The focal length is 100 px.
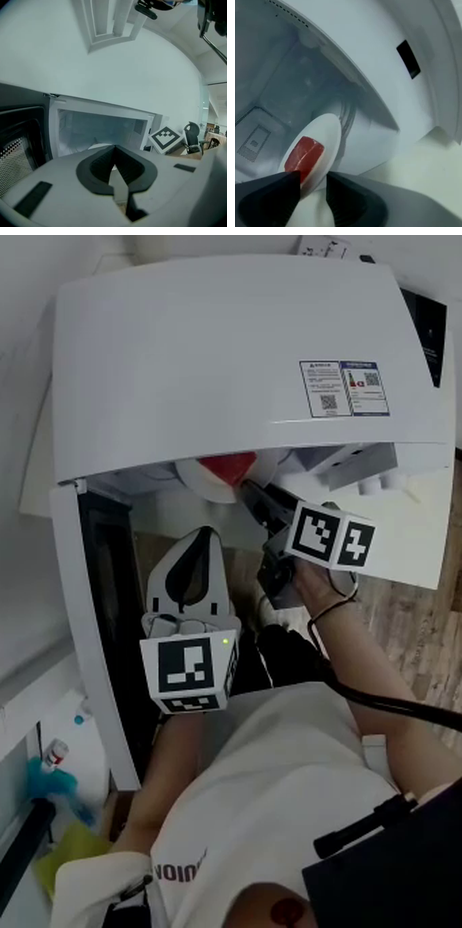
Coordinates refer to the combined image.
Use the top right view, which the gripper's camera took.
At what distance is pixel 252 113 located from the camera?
25.2 cm

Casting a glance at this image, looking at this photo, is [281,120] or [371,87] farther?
[281,120]

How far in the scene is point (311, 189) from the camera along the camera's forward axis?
8.5cm

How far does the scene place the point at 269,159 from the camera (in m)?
0.213

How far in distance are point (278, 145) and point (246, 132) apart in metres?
0.115

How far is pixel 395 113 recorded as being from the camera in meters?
0.079

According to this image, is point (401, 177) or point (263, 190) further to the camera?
point (401, 177)

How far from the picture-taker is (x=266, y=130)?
28.1cm

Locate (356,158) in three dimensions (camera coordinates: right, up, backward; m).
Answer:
(0.010, -0.047, -0.109)

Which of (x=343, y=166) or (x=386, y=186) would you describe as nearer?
(x=386, y=186)

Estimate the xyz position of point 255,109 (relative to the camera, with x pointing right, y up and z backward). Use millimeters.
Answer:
(-330, 23, -269)

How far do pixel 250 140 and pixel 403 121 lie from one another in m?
0.358

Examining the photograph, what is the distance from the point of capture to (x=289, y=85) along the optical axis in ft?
0.921

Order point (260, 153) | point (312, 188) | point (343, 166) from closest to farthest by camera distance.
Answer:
point (312, 188), point (343, 166), point (260, 153)

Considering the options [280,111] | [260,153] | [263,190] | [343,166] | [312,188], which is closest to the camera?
[263,190]

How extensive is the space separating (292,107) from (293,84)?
84 millimetres

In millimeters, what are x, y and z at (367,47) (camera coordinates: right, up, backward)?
(12, 35, -54)

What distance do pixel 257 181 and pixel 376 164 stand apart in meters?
0.112

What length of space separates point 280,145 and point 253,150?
8.9 centimetres

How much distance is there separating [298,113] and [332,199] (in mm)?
302

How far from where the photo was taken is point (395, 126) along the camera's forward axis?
90 millimetres

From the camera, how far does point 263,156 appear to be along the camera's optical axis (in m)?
0.209

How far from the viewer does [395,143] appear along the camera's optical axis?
98mm
